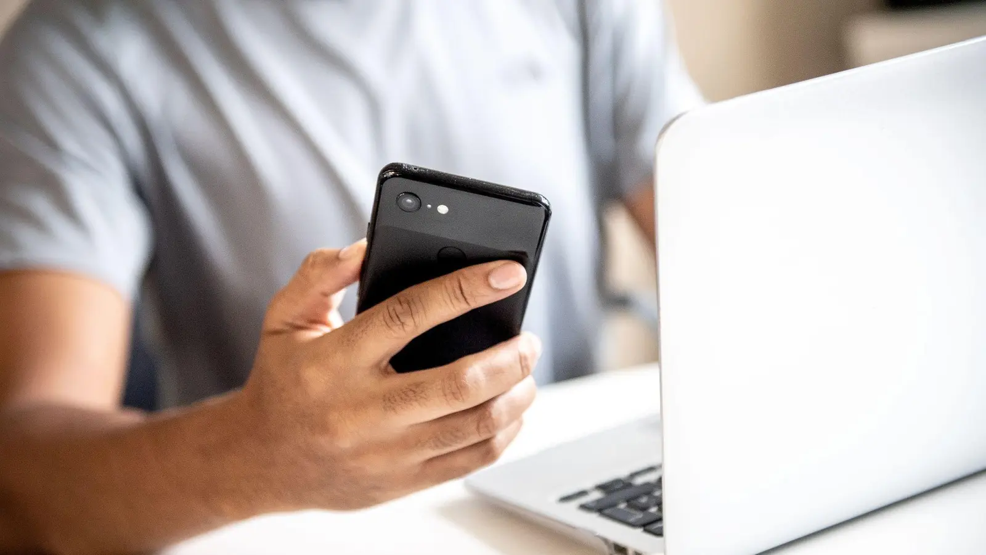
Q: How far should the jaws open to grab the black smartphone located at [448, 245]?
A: Approx. 6.8 centimetres.
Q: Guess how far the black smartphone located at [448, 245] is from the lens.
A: Approx. 53.3 centimetres.
